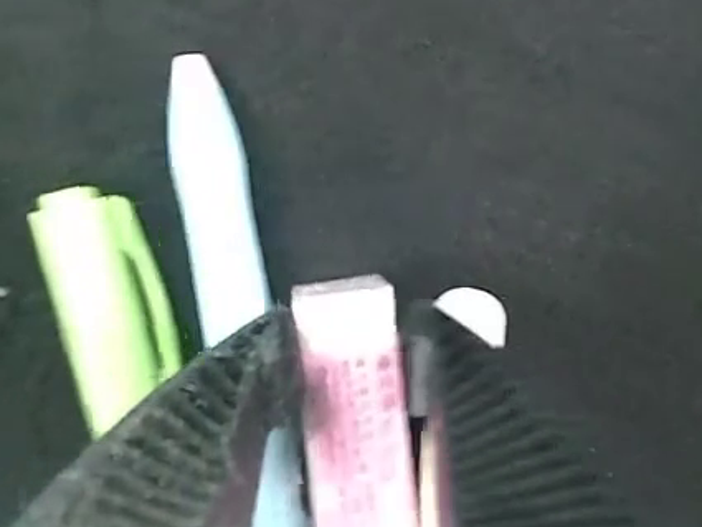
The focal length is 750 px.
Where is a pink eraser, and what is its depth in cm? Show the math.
Location: (352, 460)
Opposite edges: (307, 465), (409, 455)
Size in pixels = sqrt((409 - 307)^2 + (465 - 455)^2) = 102 px
Actual size ≈ 1.7 cm
Distance from the camera = focal length * actual size / size in pixels = 750 * 1.7 / 102 = 12.5 cm
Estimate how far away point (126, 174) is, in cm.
12.9
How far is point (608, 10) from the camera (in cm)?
12.7
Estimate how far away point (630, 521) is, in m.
0.086
